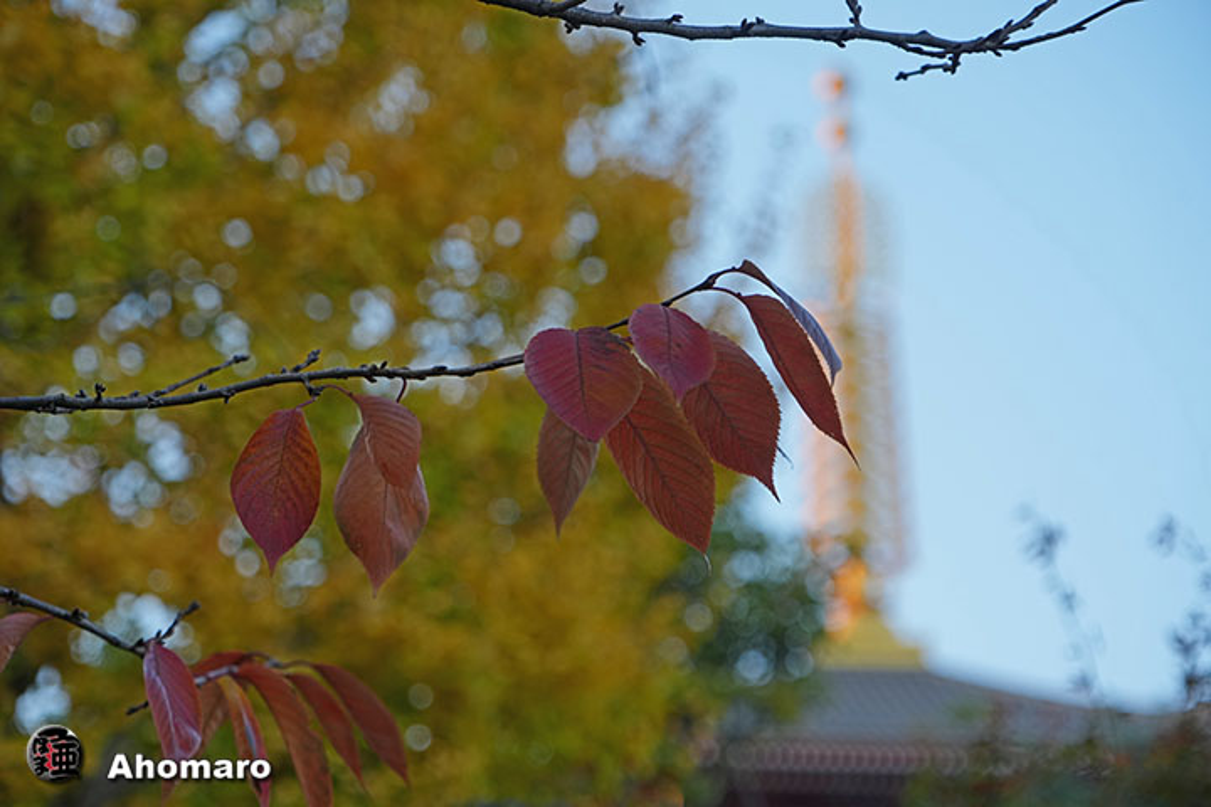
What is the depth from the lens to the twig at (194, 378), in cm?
202.0
